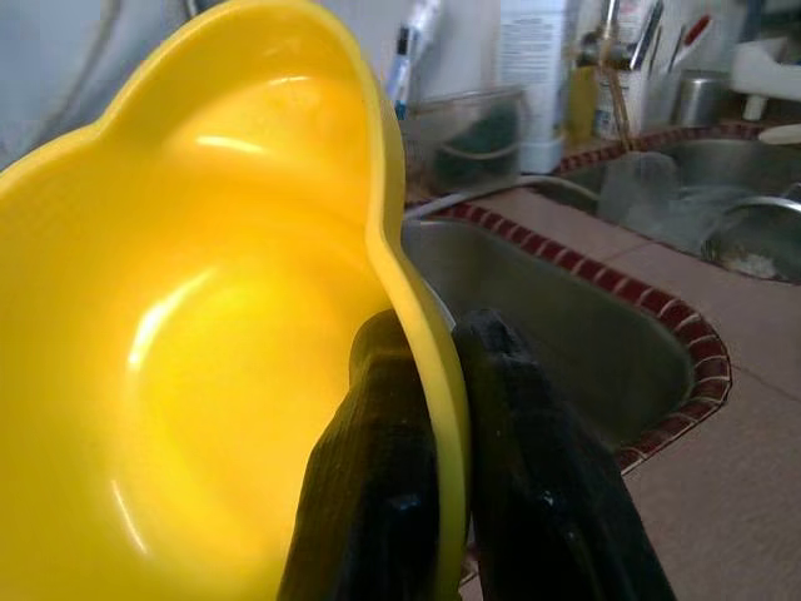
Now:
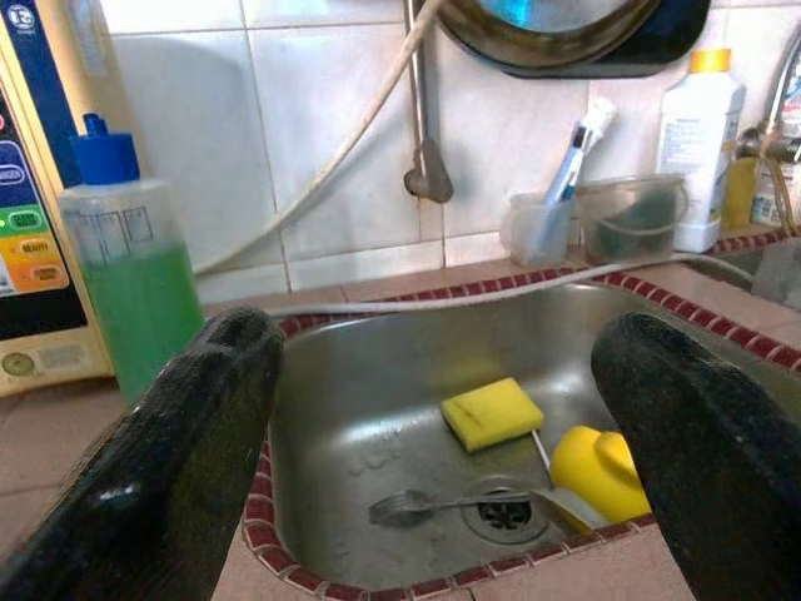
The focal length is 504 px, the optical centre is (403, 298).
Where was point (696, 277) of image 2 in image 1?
[543, 202]
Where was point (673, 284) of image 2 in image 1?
[521, 213]
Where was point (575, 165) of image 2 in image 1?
[403, 78]
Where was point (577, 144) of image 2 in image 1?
[402, 51]
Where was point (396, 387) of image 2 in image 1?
hidden
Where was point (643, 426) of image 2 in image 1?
on the gripper
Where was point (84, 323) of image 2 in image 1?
out of view
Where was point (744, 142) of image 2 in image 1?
[583, 48]
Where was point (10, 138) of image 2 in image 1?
out of view
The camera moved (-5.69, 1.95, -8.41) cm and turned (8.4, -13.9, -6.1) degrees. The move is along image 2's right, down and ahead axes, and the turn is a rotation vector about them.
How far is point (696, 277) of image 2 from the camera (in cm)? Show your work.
Match in image 1: (543, 202)
Lens distortion: small
Without the rotation = (543, 202) rotated by (-8.4, 13.9, 6.1) degrees = (690, 295)
Disparity in y = 295 - 277 = 18 px
Pixels from centre = 295 - 298 = -3 px
Depth = (focal length * move down - pixels from centre * move ahead) / disparity = (504 * 1.95 - (-3) * (-8.41)) / 18 = (982.8 - 25.23) / 18 = 957.57 / 18 = 53.2 cm
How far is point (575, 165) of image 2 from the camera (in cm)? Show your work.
Match in image 1: (403, 78)
Lens distortion: small
Without the rotation = (403, 78) rotated by (-8.4, 13.9, 6.1) degrees = (544, 163)
Disparity in x = 544 - 575 = -31 px
Pixels from centre = 544 - 403 = 141 px
Depth = (focal length * move right - pixels from centre * move ahead) / disparity = (504 * (-5.69) - 141 * (-8.41)) / (-31) = (-2867.76 - (-1185.81)) / (-31) = -1681.95 / (-31) = 54.3 cm
